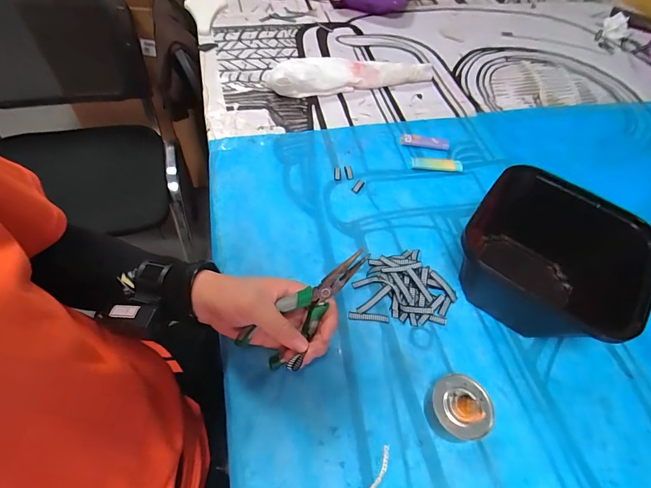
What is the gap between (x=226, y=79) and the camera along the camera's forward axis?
725 millimetres

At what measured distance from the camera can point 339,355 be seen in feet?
1.374

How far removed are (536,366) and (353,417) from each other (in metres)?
0.224

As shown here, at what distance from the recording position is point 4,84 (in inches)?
39.57

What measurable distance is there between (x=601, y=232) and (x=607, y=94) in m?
0.452

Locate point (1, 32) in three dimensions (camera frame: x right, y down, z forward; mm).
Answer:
(-876, -571, 954)

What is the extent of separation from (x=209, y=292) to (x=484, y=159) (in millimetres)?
516

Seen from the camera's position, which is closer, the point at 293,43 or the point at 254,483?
the point at 254,483

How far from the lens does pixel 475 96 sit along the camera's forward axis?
0.764 meters

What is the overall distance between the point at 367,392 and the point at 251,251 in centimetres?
22.0

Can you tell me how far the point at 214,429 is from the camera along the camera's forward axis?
1.773ft

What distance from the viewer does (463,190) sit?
59.6 cm

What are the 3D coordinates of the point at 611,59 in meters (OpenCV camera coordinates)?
(0.685, -0.445, 0.936)

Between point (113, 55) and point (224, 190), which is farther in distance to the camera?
point (113, 55)

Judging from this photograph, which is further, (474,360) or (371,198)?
(371,198)

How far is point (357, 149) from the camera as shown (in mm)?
629

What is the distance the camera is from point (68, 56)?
1.092 meters

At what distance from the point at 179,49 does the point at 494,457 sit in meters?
0.849

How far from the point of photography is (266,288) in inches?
14.89

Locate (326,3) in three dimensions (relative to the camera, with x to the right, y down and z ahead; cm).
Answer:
(-0.1, -66.5, 102.9)

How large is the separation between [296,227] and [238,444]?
10.67 inches

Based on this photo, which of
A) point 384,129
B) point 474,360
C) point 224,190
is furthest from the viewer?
point 384,129

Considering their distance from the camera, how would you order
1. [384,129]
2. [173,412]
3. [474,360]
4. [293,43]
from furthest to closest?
[293,43] → [384,129] → [474,360] → [173,412]
